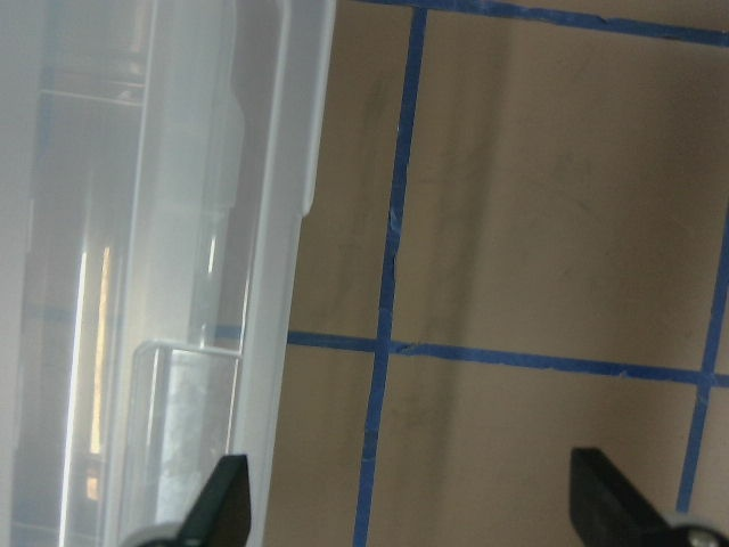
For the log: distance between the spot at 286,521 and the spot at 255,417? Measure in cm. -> 22.3
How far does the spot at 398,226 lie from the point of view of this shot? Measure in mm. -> 368
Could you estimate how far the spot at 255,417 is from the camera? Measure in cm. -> 20.6
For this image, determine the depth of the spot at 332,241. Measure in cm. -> 36.8
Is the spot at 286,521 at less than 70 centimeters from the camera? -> Yes
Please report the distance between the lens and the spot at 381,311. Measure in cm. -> 37.4
